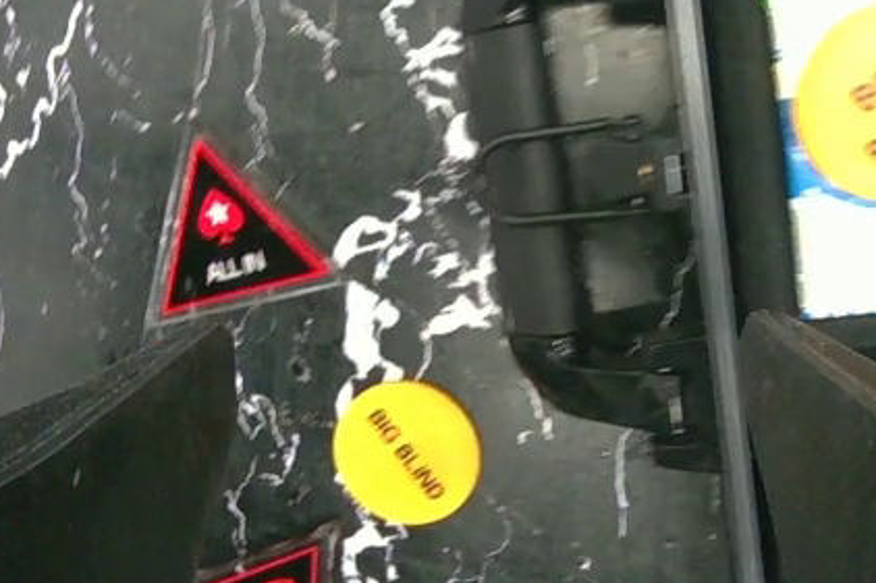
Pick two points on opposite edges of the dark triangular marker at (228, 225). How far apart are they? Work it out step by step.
True size ≈ 4.8 cm
Endpoints: (213, 151), (245, 301)
Size in pixels = √((245 - 213)² + (301 - 151)²) = 153 px
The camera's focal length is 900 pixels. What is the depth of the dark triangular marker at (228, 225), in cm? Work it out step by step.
Distance = focal length × true size / size in pixels = 900 × 4.8 / 153 = 28.2 cm
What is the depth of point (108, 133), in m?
0.292
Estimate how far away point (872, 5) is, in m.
0.218
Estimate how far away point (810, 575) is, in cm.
11.6
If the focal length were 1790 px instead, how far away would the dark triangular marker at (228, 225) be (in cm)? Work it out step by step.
Distance = focal length × true size / size in pixels = 1790 × 4.8 / 153 = 56.2 cm
